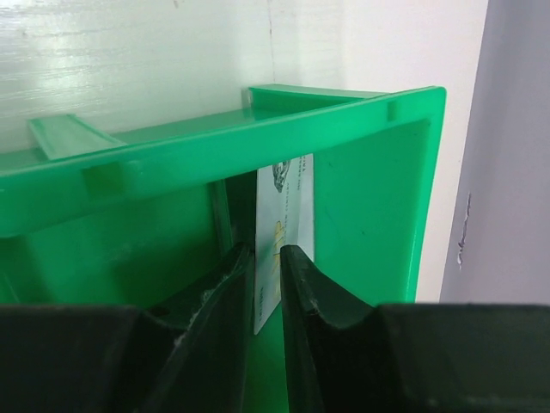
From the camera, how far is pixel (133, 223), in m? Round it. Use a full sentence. The estimated depth of pixel (133, 223) from the camera is 0.14 metres.
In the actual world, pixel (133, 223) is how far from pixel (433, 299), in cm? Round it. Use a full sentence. The Euclidean distance from pixel (133, 223) to pixel (433, 299) measures 39 centimetres.
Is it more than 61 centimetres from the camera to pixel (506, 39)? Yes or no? no
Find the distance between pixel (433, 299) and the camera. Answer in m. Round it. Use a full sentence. Pixel (433, 299) has a depth from the camera of 0.41 metres.
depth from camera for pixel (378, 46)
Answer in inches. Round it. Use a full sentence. The distance between the lens and pixel (378, 46) is 8 inches.
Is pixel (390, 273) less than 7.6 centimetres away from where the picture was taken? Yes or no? no
